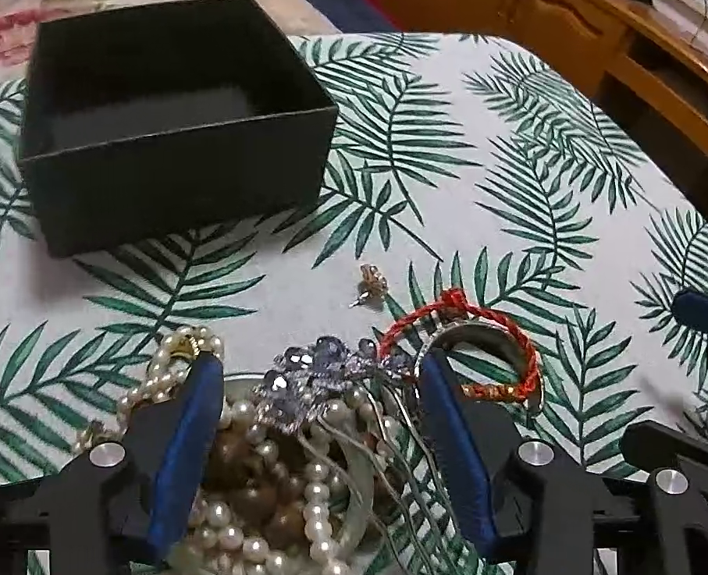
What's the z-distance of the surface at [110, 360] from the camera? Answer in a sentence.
Its depth is about 6.4 in.
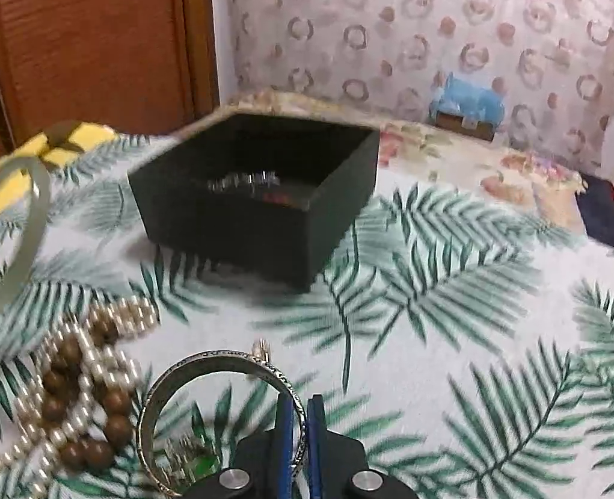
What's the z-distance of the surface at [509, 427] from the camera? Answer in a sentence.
Its depth is about 5.5 in.
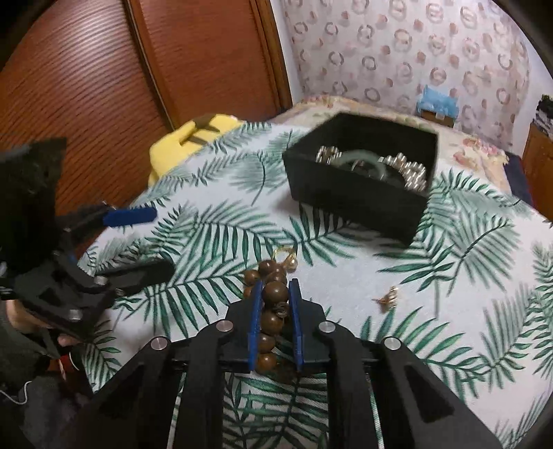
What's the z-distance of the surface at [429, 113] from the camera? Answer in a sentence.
Its depth is about 45.3 in.
